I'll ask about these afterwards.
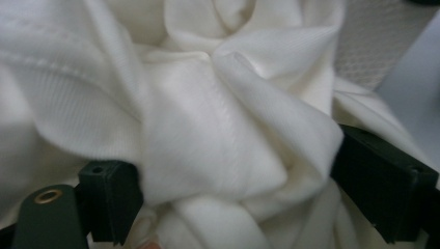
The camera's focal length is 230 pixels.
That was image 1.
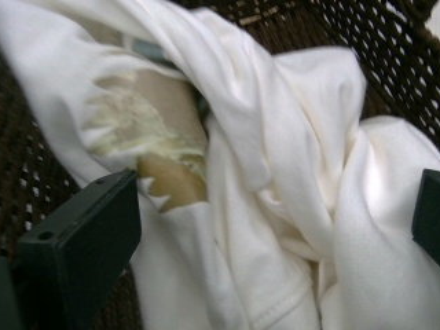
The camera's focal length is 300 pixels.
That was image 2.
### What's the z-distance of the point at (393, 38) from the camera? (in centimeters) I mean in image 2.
20.4 cm

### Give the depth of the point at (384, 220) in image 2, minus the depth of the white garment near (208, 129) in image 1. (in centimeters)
3.2 cm

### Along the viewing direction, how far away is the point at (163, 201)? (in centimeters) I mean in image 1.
8.1 cm

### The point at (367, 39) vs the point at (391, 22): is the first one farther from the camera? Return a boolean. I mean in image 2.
true

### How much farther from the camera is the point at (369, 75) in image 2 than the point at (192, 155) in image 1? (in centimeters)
16.6 cm

